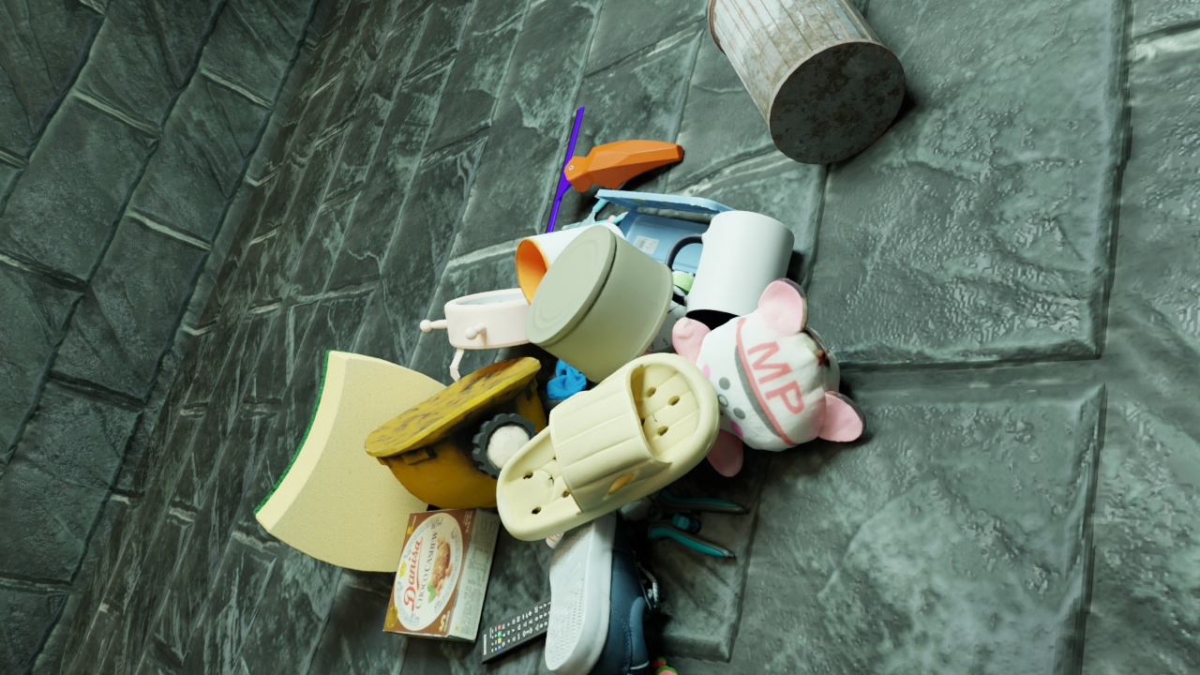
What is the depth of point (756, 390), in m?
0.689
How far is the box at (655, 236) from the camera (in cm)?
91.6
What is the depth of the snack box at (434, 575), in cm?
100.0
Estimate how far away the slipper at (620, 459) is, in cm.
73.2
